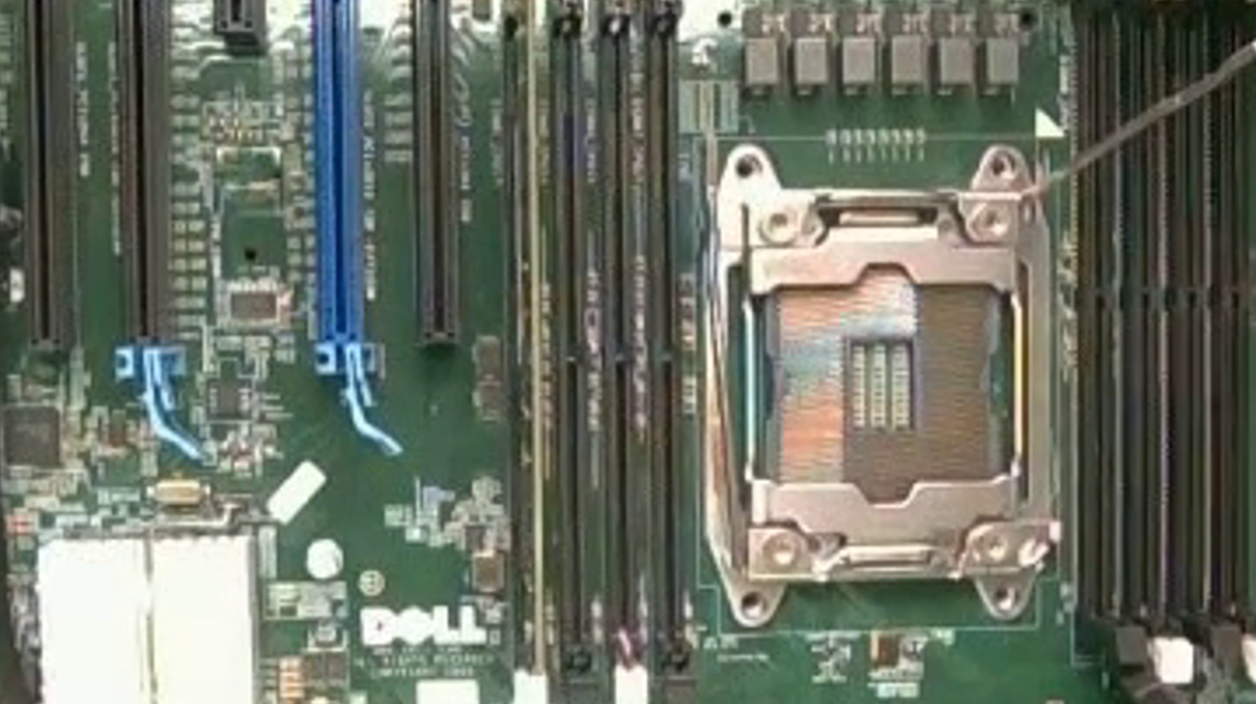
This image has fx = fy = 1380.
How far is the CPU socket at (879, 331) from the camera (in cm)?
29.8
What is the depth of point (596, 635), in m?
0.30
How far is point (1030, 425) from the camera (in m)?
0.30
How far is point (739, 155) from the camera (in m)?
0.30
